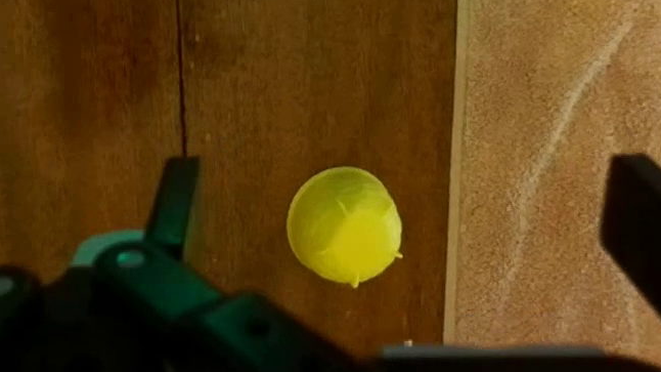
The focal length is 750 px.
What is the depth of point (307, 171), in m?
0.396
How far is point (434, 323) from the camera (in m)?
0.423
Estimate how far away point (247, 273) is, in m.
0.398
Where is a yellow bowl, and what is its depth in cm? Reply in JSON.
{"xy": [345, 225], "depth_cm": 36.1}
